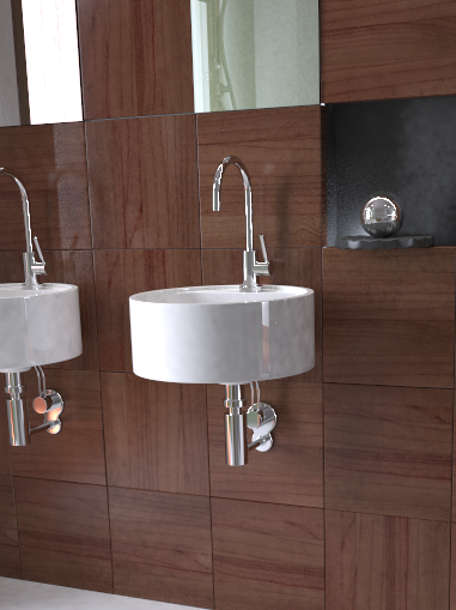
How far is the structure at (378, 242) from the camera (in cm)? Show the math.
Endpoints: (335, 242), (434, 241)
Real span ≈ 22.4 cm
Apparent span = √((434 - 335)² + (242 - 241)²) = 99 px
Focal length ≈ 1060 px
Distance = focal length · real span / apparent span = 1060 · 22.4 / 99 = 239.8 cm
